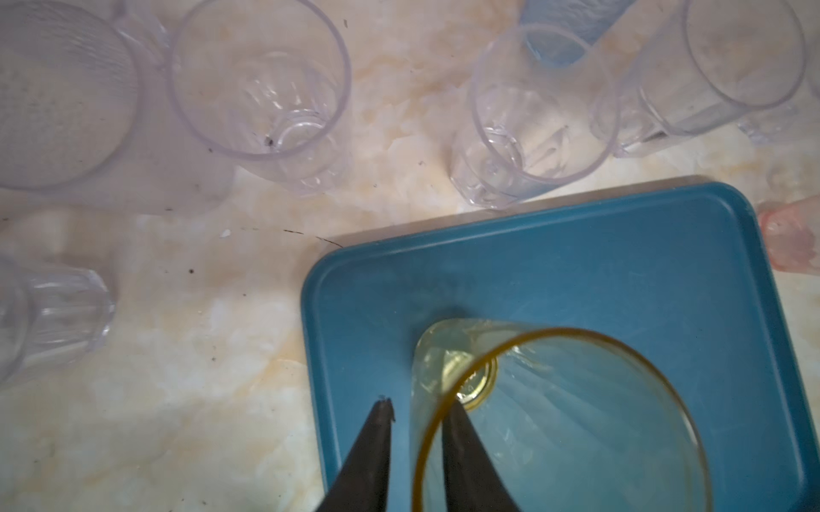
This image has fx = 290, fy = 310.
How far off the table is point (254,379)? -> 0.0 centimetres
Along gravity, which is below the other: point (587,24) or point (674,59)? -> Point (587,24)
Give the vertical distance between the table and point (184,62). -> 8.6 centimetres
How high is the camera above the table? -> 22.3 centimetres
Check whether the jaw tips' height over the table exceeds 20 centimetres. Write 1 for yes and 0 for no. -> 0
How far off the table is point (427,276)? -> 0.0 centimetres
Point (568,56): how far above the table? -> 7.8 centimetres
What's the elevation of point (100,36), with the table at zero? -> 9.6 centimetres
